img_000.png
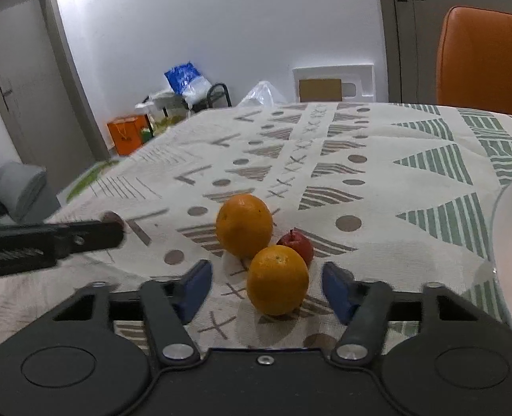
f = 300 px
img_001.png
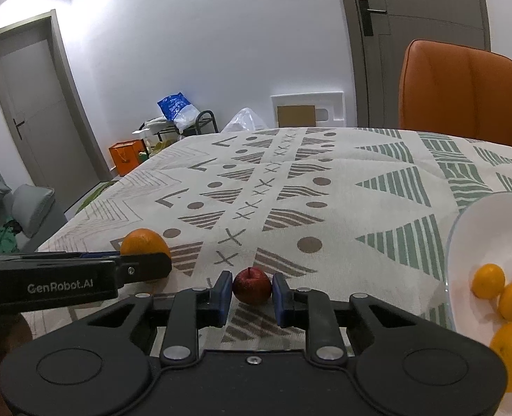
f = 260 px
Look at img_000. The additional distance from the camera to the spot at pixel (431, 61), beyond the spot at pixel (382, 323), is 113 cm.
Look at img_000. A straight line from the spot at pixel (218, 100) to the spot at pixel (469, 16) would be 164 cm long.
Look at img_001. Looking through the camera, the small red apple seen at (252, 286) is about 13 cm away.
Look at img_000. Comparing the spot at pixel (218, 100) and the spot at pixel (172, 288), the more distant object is the spot at pixel (218, 100).
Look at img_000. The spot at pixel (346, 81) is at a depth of 147 cm.
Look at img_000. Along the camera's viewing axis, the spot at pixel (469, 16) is 41 cm out.
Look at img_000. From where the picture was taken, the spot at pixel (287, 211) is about 23 cm away.
